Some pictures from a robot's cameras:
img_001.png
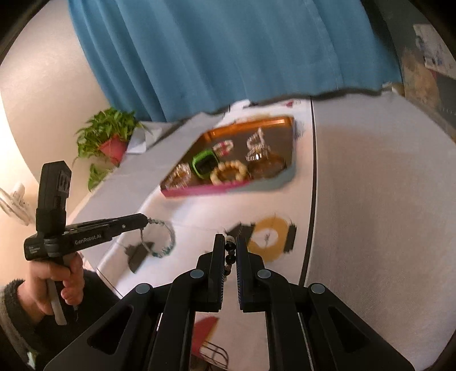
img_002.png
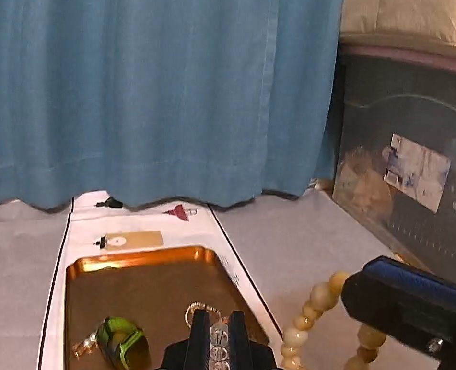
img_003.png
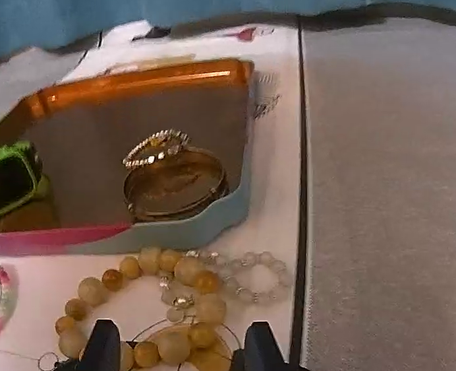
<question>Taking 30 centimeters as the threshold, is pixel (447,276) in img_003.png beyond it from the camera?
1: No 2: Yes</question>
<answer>1: No</answer>
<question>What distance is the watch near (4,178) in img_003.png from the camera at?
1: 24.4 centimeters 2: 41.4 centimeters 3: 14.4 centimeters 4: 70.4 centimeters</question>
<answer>1: 24.4 centimeters</answer>
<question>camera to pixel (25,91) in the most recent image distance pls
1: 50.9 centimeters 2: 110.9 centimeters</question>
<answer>1: 50.9 centimeters</answer>
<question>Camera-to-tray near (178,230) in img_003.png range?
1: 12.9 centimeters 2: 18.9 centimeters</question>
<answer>2: 18.9 centimeters</answer>
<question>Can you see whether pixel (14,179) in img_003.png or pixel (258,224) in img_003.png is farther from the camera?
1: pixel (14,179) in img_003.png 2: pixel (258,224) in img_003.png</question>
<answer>1: pixel (14,179) in img_003.png</answer>
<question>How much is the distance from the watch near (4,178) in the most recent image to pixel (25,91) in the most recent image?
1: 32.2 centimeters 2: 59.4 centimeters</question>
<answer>1: 32.2 centimeters</answer>
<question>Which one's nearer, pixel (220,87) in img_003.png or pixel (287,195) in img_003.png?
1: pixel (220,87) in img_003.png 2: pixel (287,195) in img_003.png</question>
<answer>2: pixel (287,195) in img_003.png</answer>
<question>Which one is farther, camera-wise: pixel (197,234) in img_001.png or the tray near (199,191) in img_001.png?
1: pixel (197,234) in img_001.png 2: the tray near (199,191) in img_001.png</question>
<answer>2: the tray near (199,191) in img_001.png</answer>
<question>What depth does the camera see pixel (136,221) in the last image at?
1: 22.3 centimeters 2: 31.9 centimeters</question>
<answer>1: 22.3 centimeters</answer>
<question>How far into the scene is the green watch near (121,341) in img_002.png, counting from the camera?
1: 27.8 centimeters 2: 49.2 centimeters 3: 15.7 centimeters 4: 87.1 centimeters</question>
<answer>1: 27.8 centimeters</answer>
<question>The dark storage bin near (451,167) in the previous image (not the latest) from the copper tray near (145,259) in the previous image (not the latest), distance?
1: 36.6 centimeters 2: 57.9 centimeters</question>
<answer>2: 57.9 centimeters</answer>
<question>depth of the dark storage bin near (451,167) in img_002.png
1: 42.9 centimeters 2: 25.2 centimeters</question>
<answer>1: 42.9 centimeters</answer>
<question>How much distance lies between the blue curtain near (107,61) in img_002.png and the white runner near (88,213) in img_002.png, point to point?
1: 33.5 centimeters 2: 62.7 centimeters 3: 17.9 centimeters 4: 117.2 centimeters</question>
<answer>1: 33.5 centimeters</answer>
